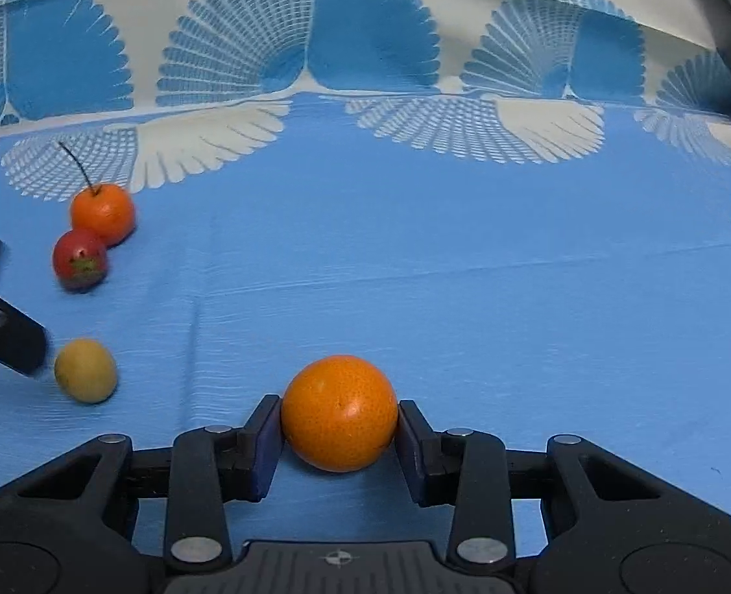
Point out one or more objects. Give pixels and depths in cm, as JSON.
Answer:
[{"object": "yellow fruit", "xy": [85, 370], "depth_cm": 15.7}, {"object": "worktop", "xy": [539, 283], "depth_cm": 23.1}]

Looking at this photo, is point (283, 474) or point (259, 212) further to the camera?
point (259, 212)

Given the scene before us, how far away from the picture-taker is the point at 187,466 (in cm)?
7.9

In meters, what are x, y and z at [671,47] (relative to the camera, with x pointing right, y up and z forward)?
(0.388, 0.309, 0.460)

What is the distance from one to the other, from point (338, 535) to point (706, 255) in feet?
0.916

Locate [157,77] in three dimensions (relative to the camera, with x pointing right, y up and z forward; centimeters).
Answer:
(-18.5, 19.9, 37.8)

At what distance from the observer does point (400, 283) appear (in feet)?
0.744

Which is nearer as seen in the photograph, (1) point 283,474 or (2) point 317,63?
(1) point 283,474

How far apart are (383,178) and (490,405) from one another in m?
0.176

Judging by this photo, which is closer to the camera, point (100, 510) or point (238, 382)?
point (100, 510)

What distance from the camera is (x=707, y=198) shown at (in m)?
0.318

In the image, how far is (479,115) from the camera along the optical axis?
0.391 m

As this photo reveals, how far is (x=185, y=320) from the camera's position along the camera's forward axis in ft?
0.664

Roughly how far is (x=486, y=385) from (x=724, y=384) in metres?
0.125

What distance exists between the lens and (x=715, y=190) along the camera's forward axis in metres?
0.330

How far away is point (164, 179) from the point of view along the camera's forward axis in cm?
29.5

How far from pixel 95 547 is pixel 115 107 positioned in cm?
43.5

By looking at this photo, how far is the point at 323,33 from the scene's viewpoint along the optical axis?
394mm
